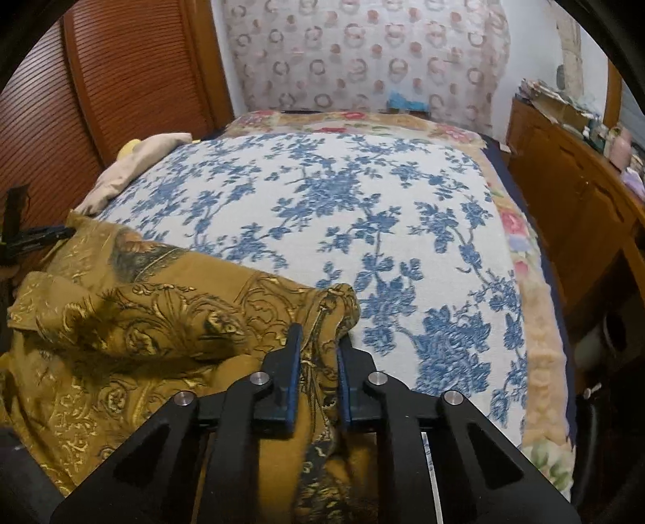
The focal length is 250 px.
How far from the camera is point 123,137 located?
0.714 m

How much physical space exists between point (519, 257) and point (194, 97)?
1.576 metres

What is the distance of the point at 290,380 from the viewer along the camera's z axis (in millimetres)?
77

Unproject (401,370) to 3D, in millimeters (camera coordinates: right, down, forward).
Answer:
(44, 53, 116)

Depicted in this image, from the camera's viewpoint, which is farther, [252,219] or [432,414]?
[252,219]

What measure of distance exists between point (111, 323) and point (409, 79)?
210.6 centimetres

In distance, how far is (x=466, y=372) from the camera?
104mm

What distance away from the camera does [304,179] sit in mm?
244

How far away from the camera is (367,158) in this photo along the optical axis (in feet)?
0.863

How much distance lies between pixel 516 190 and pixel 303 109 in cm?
181.6

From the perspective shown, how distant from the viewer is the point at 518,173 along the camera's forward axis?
1.269 m

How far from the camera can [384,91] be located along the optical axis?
1531 millimetres

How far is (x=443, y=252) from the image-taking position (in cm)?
16.2

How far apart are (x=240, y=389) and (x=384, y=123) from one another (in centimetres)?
132.2

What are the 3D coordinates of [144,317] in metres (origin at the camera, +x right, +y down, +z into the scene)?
(-0.090, 0.027, 0.107)

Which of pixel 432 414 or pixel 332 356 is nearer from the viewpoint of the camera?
pixel 432 414

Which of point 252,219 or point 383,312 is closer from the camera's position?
point 383,312

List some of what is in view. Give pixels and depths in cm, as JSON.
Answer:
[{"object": "blue-flowered white cover", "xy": [363, 210], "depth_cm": 20.1}]
